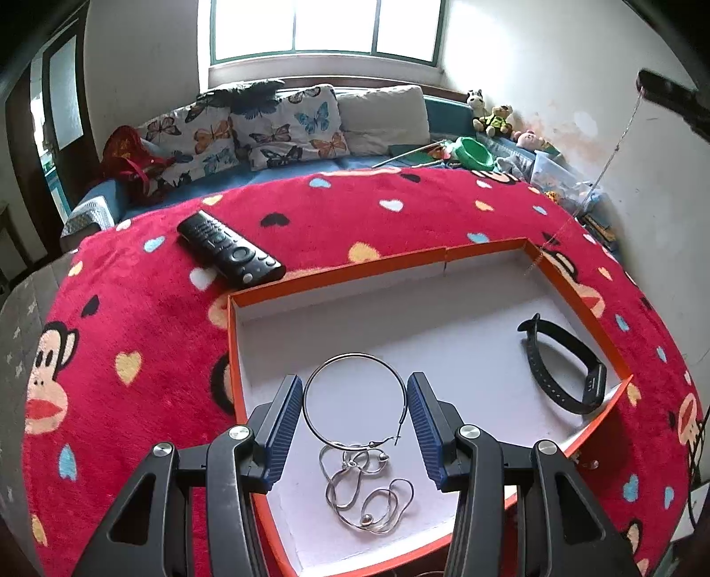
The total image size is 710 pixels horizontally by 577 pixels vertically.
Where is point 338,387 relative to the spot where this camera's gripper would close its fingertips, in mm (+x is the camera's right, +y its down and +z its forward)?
(-11, 16, 42)

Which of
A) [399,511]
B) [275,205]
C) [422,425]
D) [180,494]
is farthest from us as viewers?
[275,205]

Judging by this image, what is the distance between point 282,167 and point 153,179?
2.206 ft

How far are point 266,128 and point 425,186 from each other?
1.23 metres

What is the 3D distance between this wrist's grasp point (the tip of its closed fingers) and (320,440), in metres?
0.05

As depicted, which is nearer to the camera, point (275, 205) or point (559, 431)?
point (559, 431)

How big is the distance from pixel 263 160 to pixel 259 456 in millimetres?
1413

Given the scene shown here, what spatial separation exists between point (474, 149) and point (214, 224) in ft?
5.15

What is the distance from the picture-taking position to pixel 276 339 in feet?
0.62

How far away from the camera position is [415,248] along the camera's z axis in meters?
0.27

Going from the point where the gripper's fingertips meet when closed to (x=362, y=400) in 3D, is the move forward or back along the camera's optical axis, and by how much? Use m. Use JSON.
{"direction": "forward", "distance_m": 0.037}

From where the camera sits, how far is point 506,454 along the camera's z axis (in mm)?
67

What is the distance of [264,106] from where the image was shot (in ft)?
3.60

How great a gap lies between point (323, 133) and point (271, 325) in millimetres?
1435

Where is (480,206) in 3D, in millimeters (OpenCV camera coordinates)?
(185, -151, 355)

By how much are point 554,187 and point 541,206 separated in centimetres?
119.1

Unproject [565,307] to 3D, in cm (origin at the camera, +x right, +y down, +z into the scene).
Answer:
(21.3, -0.1, 21.8)

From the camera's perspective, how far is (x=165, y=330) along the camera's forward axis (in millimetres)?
187

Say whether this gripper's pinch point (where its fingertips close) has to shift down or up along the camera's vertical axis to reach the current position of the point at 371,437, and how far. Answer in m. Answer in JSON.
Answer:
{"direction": "down", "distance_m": 0.043}

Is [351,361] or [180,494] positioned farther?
[351,361]

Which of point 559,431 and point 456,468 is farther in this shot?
point 559,431

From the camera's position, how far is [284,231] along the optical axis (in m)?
0.27

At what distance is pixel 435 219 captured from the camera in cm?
31.2

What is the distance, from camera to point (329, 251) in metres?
0.26

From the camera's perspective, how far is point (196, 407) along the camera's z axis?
0.509 feet

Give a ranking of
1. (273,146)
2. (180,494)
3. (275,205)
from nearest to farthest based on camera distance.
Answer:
(180,494), (275,205), (273,146)

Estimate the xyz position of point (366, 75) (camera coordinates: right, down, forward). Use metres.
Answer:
(0.090, -1.947, 1.665)
